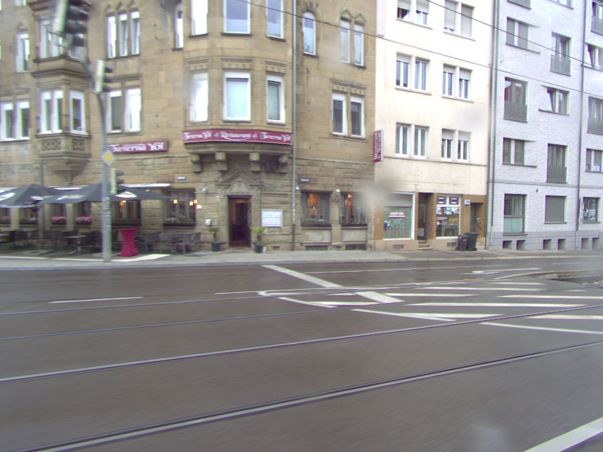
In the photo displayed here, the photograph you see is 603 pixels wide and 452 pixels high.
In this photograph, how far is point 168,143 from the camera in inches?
710

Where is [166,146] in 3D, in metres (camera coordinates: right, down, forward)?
(-6.32, -3.57, 18.11)

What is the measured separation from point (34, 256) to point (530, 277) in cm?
1632

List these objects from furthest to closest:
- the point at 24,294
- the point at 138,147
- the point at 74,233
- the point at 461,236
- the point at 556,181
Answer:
1. the point at 556,181
2. the point at 461,236
3. the point at 138,147
4. the point at 74,233
5. the point at 24,294

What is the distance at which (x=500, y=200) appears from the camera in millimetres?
24095

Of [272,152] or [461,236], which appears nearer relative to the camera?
[272,152]

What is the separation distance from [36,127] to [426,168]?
2035cm

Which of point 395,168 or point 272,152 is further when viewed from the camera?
point 395,168

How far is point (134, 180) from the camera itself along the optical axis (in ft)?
60.5

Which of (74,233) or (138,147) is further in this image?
(138,147)

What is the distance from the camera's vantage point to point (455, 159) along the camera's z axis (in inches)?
889

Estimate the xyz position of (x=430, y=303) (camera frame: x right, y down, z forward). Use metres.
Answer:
(2.45, 1.43, 7.26)

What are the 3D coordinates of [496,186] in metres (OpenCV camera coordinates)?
(12.28, -2.40, 24.03)

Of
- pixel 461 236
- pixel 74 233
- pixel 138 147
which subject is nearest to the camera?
pixel 74 233

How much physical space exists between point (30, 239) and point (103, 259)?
1145cm

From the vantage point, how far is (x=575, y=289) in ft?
30.7

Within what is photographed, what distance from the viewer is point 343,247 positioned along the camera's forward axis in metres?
19.3

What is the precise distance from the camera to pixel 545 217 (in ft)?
86.9

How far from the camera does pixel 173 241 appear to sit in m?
16.3

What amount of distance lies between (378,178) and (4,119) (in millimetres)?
20842

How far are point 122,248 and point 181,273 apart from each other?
6.97 metres

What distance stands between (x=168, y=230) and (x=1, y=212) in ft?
35.4

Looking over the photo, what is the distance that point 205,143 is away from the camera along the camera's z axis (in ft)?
54.2
